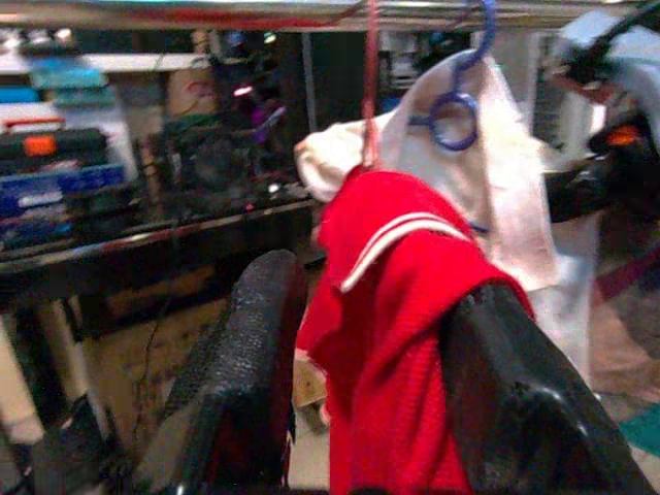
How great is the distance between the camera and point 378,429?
78 millimetres

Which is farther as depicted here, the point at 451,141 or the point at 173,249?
the point at 173,249

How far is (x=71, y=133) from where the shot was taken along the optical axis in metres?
0.971

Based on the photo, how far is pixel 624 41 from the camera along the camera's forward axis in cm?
20.8

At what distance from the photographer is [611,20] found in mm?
222

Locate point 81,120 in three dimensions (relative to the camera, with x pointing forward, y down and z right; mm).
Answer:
(1027, -310, -613)

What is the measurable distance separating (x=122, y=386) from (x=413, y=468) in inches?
42.71

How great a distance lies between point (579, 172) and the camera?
0.793 ft

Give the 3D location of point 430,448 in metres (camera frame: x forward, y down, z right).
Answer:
(0.070, 0.033, 0.016)

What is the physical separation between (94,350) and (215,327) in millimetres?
1039

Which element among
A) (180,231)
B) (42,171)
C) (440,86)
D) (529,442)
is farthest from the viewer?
(42,171)

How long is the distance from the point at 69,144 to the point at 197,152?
32.7cm

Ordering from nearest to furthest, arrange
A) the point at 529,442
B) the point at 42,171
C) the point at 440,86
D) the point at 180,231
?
the point at 529,442 → the point at 440,86 → the point at 180,231 → the point at 42,171

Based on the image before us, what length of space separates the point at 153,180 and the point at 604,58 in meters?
1.071

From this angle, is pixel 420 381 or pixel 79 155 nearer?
pixel 420 381

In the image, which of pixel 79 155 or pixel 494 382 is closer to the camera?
pixel 494 382

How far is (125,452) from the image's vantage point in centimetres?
102.8

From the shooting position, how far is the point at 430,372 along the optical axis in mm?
73

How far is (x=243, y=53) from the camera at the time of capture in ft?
3.362

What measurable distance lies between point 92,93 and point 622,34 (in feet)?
3.706

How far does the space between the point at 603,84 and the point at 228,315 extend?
0.235 metres

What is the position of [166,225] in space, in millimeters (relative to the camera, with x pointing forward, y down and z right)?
(691, -35, -272)

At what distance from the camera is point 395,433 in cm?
7.4
